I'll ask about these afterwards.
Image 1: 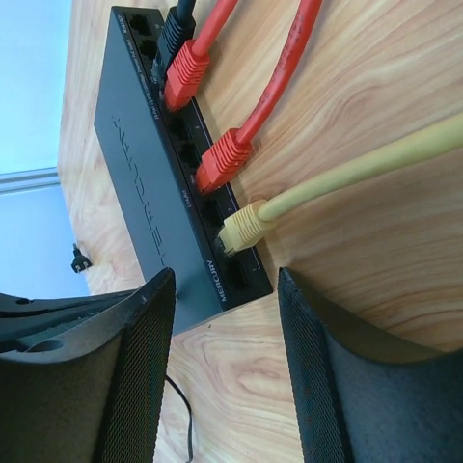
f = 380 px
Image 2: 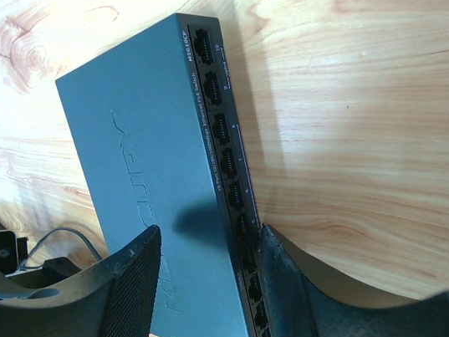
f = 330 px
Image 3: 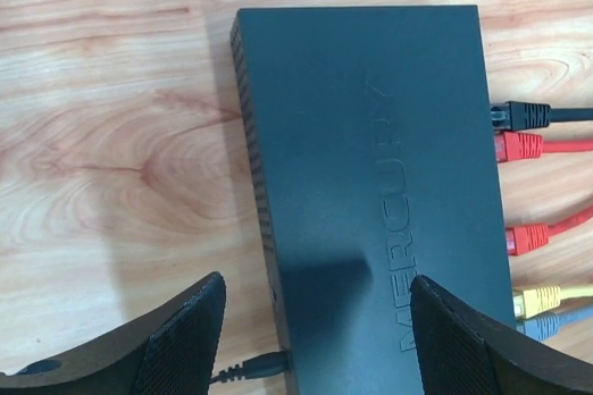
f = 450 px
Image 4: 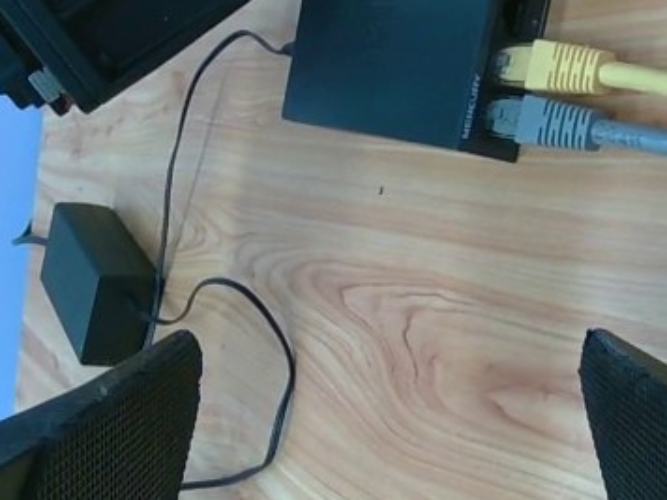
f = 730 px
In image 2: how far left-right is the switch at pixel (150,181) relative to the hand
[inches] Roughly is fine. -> 1 in to the left.
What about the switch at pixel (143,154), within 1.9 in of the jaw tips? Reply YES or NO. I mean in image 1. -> NO
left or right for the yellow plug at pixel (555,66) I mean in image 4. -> Right, as far as I can tell.
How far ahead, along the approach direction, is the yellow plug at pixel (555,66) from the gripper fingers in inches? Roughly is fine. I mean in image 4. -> I'd say 3 in.
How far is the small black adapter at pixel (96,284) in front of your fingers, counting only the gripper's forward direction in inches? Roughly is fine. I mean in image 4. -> The small black adapter at pixel (96,284): 6 in.
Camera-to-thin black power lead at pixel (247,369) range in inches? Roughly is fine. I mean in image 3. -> 7 in from the camera.
